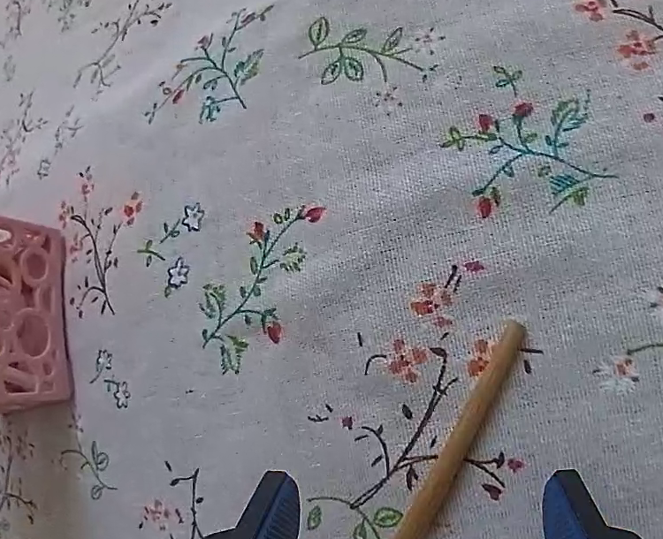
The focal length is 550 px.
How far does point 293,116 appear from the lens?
0.162 m

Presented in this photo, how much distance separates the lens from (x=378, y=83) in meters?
0.151

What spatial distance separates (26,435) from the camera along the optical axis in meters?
0.206

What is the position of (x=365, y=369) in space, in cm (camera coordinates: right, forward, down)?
(0.9, 14.0, 2.6)

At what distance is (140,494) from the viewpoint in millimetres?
171

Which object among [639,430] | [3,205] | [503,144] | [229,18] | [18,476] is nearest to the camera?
[639,430]

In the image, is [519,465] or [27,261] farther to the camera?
[27,261]

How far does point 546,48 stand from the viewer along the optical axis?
0.130 m

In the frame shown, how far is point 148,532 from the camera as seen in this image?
0.549 ft

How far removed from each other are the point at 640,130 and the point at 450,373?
0.079 meters

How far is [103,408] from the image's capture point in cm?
18.3

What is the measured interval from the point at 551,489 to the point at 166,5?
227mm

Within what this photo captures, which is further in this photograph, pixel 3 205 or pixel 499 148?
pixel 3 205

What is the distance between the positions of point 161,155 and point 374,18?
0.281ft

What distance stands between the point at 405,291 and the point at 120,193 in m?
0.118

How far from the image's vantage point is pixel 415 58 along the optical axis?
0.147m

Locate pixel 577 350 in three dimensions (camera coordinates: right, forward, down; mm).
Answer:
(57, 117, 18)

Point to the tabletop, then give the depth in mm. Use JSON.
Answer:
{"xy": [529, 14], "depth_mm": 134}
